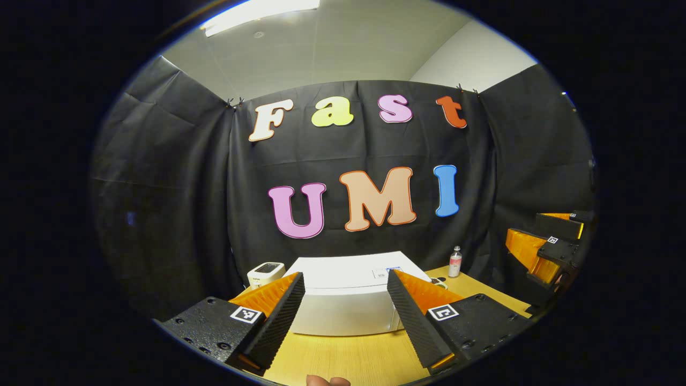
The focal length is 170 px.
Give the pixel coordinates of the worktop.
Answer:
[343, 359]

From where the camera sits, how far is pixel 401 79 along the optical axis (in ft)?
4.71

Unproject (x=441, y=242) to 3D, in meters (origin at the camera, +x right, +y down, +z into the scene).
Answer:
(0.507, 0.262, 0.759)

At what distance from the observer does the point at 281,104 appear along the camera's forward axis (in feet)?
2.71

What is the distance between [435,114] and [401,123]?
244mm

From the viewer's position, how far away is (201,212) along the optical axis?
634mm

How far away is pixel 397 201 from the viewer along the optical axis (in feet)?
2.57

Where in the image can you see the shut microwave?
(348, 300)

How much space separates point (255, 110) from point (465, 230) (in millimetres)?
1457

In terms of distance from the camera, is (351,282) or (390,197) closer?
(351,282)

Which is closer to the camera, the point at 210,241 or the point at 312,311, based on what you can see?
the point at 312,311

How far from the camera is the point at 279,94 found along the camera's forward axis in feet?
2.77

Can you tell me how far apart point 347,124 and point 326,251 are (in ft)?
2.42

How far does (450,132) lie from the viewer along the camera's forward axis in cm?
76.5

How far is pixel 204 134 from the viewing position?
650 millimetres

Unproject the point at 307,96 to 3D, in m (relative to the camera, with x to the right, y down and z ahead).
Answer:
(-0.210, -0.678, 0.833)

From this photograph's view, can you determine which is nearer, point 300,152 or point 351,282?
point 351,282

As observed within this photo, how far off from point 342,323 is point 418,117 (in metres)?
1.08

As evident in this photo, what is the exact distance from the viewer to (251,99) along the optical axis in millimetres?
858
